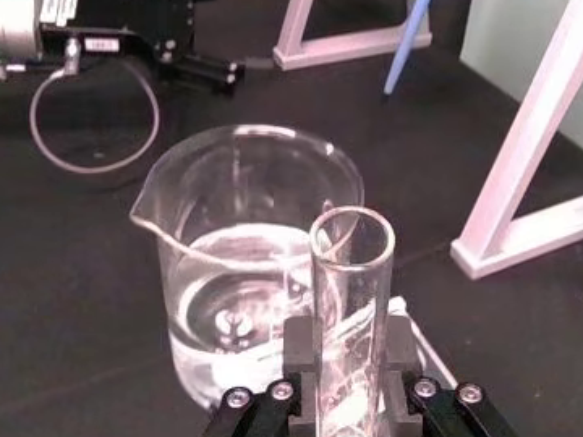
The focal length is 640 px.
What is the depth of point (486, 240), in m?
0.384
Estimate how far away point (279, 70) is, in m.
0.596
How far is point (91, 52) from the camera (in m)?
0.414
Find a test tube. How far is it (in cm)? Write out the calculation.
Pixel: (344, 300)
Edges: (316, 336), (384, 336)
Apparent size = 384 - 316 = 68 px
True size ~ 1.5 cm
Distance = focal length * true size / apparent size = 640 * 1.5 / 68 = 14.1 cm
